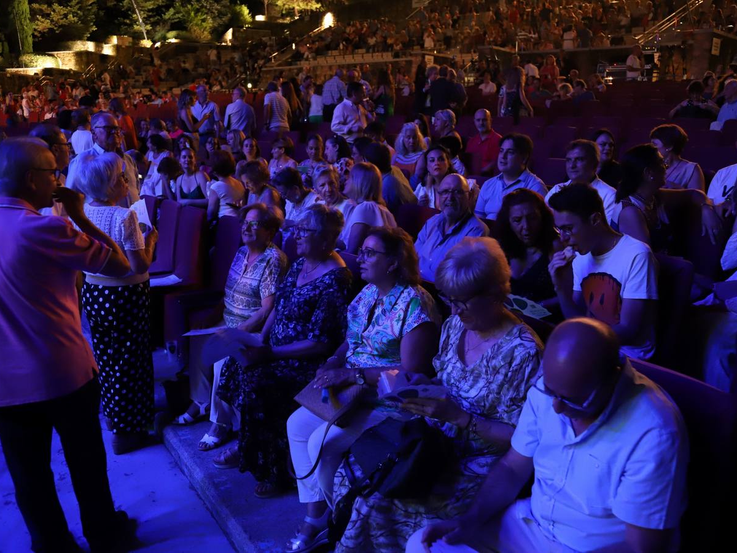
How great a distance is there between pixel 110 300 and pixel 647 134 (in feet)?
20.7

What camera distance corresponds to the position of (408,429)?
2.02 metres

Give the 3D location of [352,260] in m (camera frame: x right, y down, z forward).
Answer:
(-0.08, -0.08, 3.29)

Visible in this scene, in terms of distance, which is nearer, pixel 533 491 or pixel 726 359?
pixel 533 491

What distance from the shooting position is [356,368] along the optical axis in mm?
2530

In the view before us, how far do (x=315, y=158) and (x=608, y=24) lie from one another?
14.3 m

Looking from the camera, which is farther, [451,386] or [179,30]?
[179,30]

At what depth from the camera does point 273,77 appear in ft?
73.9

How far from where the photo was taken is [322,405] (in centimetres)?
247

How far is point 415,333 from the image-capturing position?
8.12 ft

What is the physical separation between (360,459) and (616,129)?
6.77 metres

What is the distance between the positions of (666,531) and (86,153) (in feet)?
10.2

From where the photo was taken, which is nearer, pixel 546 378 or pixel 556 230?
pixel 546 378

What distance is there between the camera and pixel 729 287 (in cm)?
258

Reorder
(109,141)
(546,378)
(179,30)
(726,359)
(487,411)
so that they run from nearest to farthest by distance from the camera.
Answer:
1. (546,378)
2. (487,411)
3. (726,359)
4. (109,141)
5. (179,30)

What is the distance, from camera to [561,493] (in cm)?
169

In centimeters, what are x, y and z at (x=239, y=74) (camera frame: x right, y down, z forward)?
(-456, -715, 2338)

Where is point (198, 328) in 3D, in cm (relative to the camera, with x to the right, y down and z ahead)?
(-105, 32, 409)

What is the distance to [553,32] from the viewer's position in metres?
17.6

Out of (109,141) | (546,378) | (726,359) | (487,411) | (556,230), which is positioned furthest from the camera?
(109,141)

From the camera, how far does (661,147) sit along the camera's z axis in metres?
4.52

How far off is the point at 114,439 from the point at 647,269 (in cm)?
271

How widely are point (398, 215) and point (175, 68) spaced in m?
24.3
